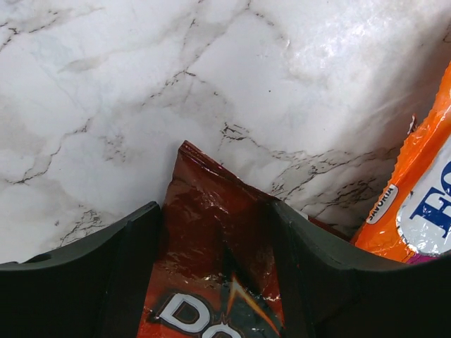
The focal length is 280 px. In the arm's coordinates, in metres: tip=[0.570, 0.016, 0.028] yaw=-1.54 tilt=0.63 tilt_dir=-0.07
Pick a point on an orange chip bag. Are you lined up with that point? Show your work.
Orange chip bag: pixel (406, 228)
Spot straight below the gripper: (214, 207)
Gap right in the image ≈ 0.094 m
Gap up in the image ≈ -0.006 m
Image right, in the arm's axes = (cos(yaw), sin(yaw)) = (cos(-1.54), sin(-1.54)) = (0.031, -1.000)
Image up, in the arm's axes = (-sin(yaw), cos(yaw)) = (1.000, 0.031)
Move = gap right · image right + gap up · image up = 0.094 · (0.031, -1.000) + (-0.006) · (1.000, 0.031) = (-0.003, -0.094) m
Target = tip + move = (0.570, 0.016) + (-0.003, -0.094) = (0.567, -0.078) m
Distance to move = √((-0.003)² + (-0.094)²) = 0.094 m
Lined up (within 0.02 m)? 0.094 ≥ 0.02, so no
